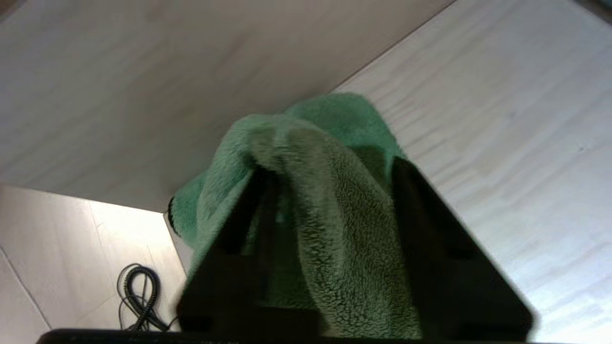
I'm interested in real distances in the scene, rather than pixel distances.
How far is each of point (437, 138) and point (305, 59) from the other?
97mm

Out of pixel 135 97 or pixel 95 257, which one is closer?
pixel 135 97

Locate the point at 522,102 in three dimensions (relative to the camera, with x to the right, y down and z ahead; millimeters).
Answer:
(131, -44, 186)

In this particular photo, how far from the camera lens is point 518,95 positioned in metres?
0.188

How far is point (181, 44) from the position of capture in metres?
0.140

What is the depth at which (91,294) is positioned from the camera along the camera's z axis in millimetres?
1175

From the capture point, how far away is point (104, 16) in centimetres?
11.4

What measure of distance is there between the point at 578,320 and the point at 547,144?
0.308 ft

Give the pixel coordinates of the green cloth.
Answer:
[329,199]

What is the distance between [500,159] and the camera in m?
0.183

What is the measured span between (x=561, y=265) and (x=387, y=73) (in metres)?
0.154

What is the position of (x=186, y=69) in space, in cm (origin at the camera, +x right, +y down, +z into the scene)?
(-5.9, -5.2, 15.1)

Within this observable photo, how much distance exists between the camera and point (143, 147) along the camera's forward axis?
0.579 ft

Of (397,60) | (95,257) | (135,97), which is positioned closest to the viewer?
(135,97)

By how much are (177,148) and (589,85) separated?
0.248 metres

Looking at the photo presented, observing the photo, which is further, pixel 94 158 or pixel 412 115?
pixel 412 115

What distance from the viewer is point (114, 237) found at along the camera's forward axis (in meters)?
1.189

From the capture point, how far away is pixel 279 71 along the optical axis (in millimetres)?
189
